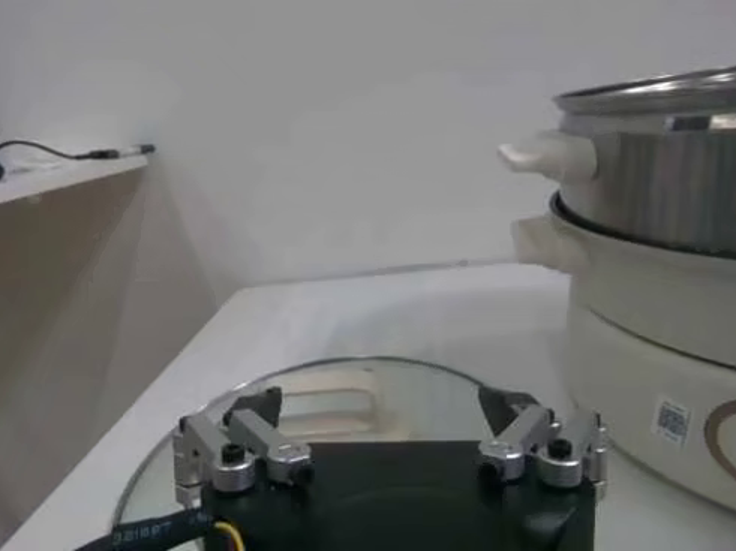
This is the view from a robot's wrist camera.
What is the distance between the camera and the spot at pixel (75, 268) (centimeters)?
That's 74.4 centimeters.
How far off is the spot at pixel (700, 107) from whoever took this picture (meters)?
0.213 meters from the camera.
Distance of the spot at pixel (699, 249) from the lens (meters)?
Estimated at 0.229 meters.
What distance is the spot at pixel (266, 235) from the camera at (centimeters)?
That's 70.4 centimeters.
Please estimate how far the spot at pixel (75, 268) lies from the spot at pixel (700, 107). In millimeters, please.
Straight line: 798 millimeters.
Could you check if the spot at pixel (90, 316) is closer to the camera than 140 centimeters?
yes
